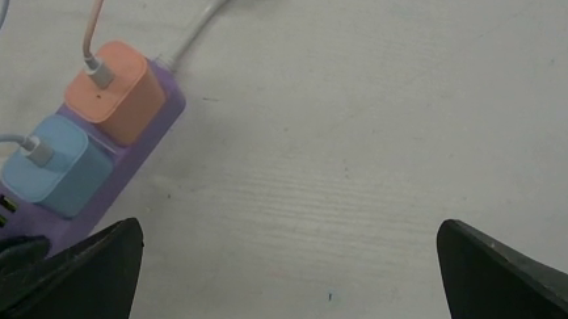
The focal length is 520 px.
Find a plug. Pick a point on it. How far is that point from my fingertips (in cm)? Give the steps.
Where the fingertips would meet: pixel (289, 233), depth ≈ 14.9 cm
Plug: pixel (121, 106), depth ≈ 25.2 cm
Ahead = object depth − fingertip depth = 25.2 − 14.9 = 10.3 cm
Right of the fingertips ≈ -8.3 cm
Down from the fingertips ≈ -4.9 cm
Total distance = √(ahead² + right² + down²) = √(10.3² + (-8.3)² + (-4.9)²) = 14.1 cm
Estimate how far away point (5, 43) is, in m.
0.335
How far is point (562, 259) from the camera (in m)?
0.304
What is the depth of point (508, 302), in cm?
10.2
